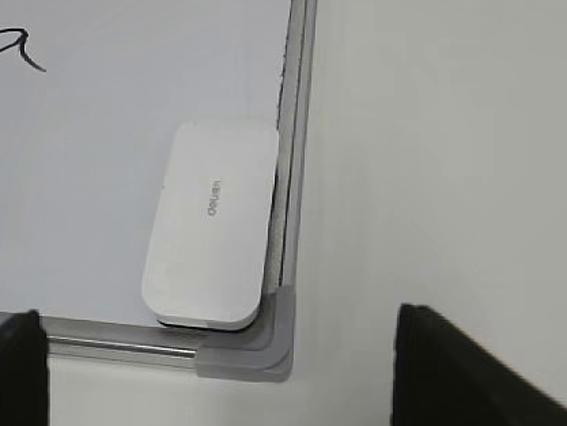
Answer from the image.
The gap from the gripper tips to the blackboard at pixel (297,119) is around 13.1 inches.
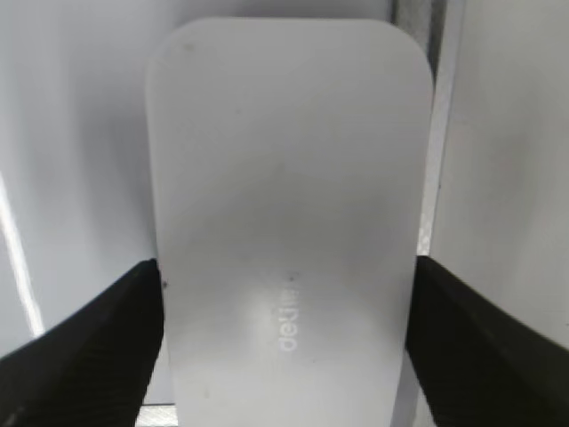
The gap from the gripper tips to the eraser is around 1.2 inches.
